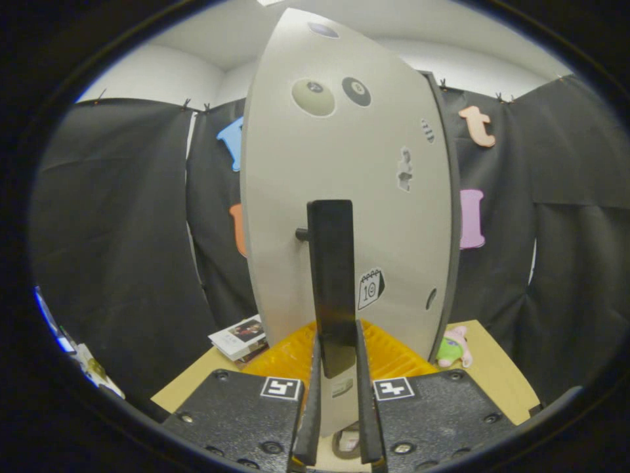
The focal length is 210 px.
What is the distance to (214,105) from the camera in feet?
3.277

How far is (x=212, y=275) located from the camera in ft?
3.327

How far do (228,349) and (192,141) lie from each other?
1.243 meters

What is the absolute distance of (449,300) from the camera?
36.2cm

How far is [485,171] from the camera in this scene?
0.692 metres

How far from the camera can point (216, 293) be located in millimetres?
1024

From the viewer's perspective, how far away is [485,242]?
0.744 m

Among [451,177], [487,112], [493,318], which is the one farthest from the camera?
[493,318]

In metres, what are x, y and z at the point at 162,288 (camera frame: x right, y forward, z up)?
(-0.782, 0.822, -0.291)

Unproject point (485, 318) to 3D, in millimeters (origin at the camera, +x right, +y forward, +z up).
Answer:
(913, 777, -516)

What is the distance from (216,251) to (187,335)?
0.581 meters

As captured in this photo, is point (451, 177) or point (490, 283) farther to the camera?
point (490, 283)

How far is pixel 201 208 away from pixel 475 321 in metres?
1.517

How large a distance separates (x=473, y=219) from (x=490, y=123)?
0.626 m

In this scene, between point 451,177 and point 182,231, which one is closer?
point 451,177

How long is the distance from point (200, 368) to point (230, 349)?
0.707ft

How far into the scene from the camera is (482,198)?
2.354 feet

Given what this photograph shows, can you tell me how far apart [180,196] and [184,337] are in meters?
0.873

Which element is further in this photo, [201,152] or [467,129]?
[201,152]

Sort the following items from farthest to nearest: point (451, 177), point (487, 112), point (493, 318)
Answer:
point (493, 318)
point (487, 112)
point (451, 177)

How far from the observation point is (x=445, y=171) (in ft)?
1.014

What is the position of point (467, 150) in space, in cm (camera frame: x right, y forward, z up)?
(68.7, 70.5, 46.5)

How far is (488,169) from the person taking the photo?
0.684m
